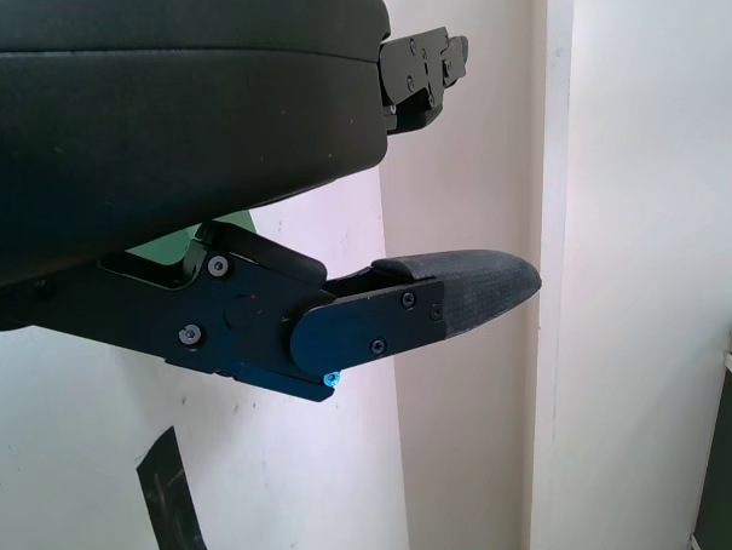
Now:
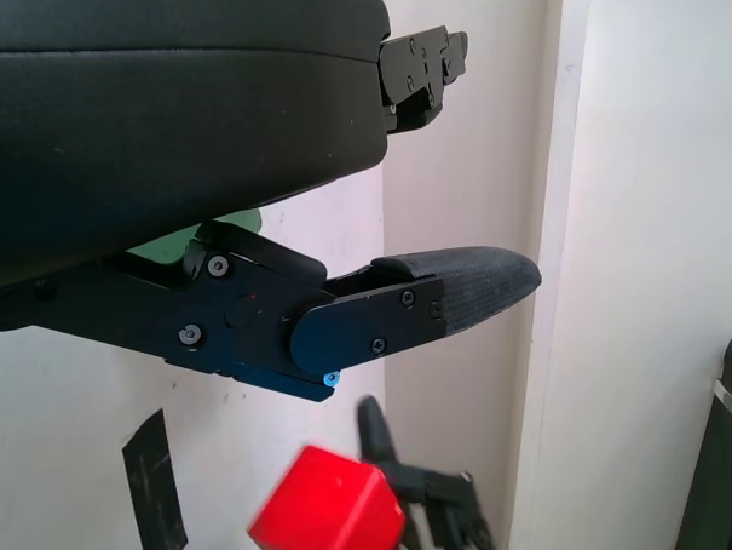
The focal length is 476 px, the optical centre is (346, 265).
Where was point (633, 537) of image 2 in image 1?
[654, 519]
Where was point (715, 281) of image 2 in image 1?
[720, 258]
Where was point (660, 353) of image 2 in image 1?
[668, 333]
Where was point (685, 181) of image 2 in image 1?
[682, 159]
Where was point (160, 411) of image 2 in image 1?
[171, 428]
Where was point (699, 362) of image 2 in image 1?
[709, 340]
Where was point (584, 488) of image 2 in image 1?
[602, 474]
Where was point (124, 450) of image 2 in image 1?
[138, 468]
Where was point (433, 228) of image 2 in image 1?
[433, 223]
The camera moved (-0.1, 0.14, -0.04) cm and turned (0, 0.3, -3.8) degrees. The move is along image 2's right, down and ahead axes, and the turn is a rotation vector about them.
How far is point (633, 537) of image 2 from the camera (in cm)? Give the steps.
Same point in image 1: (654, 519)
Lens distortion: small
With the camera's turn undone = (654, 519) rotated by (0, -0.3, 3.8) degrees = (633, 538)
Parallax in y = 538 - 537 = 1 px, too small to triangulate
Depth: about 71.7 cm
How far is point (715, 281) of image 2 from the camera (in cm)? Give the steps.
Same point in image 1: (720, 258)
Lens distortion: small
With the camera's turn undone = (720, 258) rotated by (0, -0.3, 3.8) degrees = (716, 283)
Parallax in y = 283 - 281 = 2 px, too small to triangulate
Depth: about 59.0 cm
